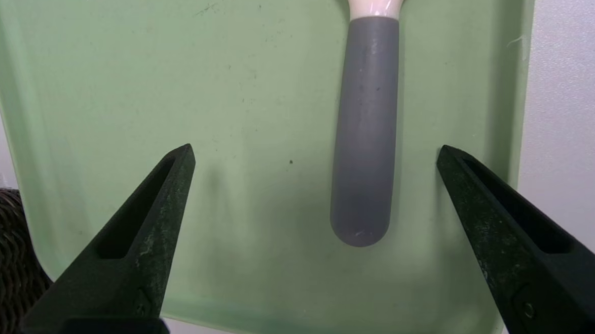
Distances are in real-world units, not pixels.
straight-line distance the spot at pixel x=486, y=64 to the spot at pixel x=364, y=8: 4.8 cm.
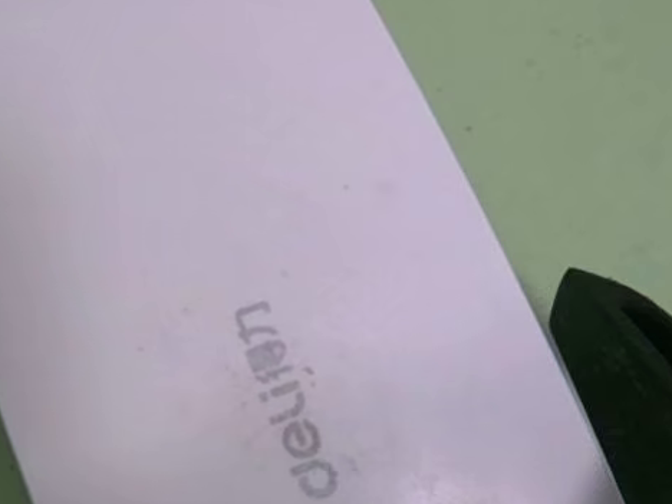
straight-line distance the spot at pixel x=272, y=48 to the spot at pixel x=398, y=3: 3.3 cm.
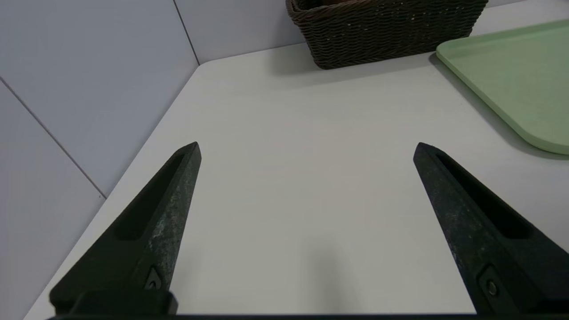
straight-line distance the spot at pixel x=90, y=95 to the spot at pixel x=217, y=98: 18.4 cm.
